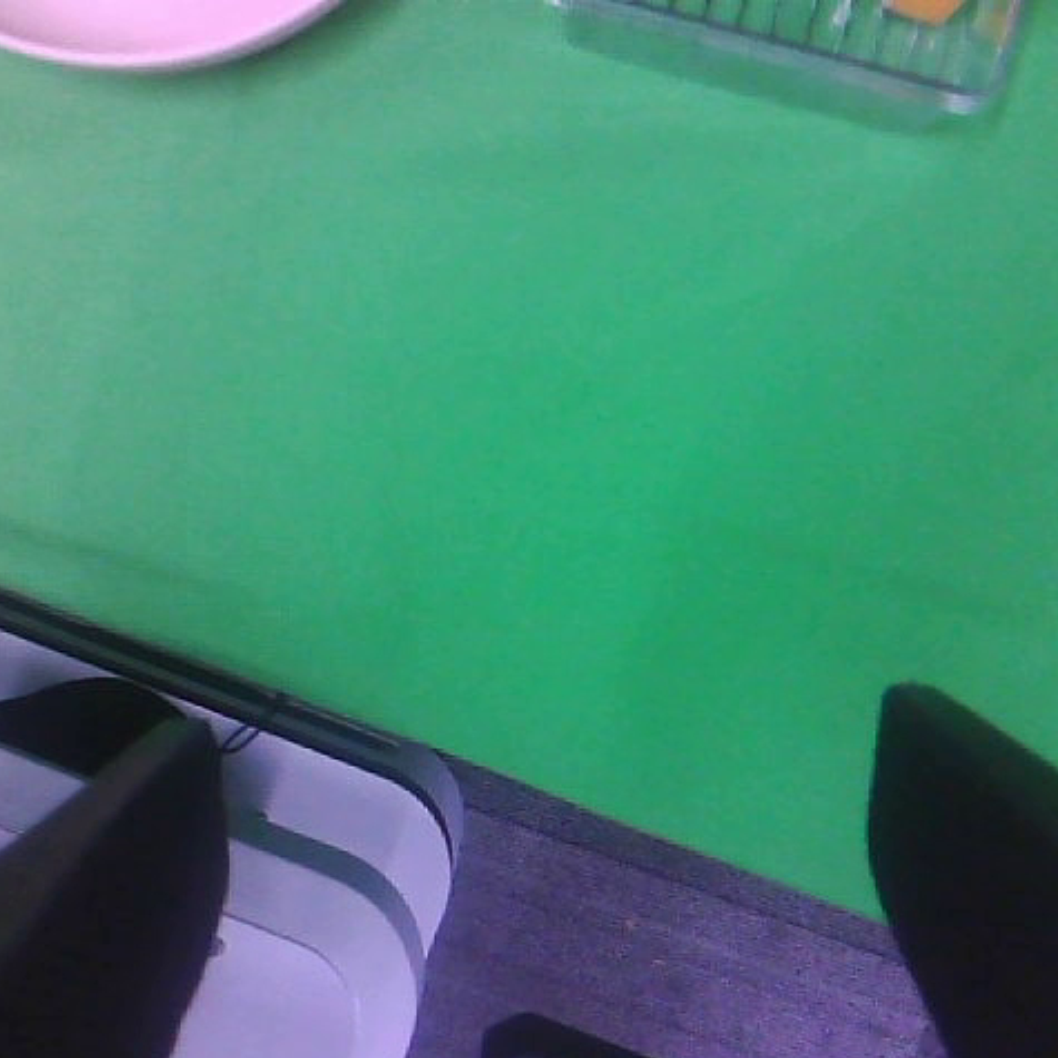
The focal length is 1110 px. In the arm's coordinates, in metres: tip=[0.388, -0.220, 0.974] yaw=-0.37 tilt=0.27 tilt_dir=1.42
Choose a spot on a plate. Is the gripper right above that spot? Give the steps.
Plate: at (47, 34)
Going straight down, the gripper lands at: (553, 521)
Gap right in the image ≈ -0.158 m
Gap up in the image ≈ 0.149 m
Image right, in the arm's axes = (cos(yaw), sin(yaw)) = (cos(-0.37), sin(-0.37)) = (0.932, -0.362)
Image up, in the arm's axes = (-sin(yaw), cos(yaw)) = (0.362, 0.932)
Move = gap right × image right + gap up × image up = -0.158 × (0.932, -0.362) + 0.149 × (0.362, 0.932) = (-0.093, 0.196) m
New position = tip + move = (0.388, -0.220) + (-0.093, 0.196) = (0.295, -0.024) m
Length of the move = √((-0.093)² + 0.196²) = 0.217 m
Lined up (within 0.02 m)? 0.217 ≥ 0.02, so no
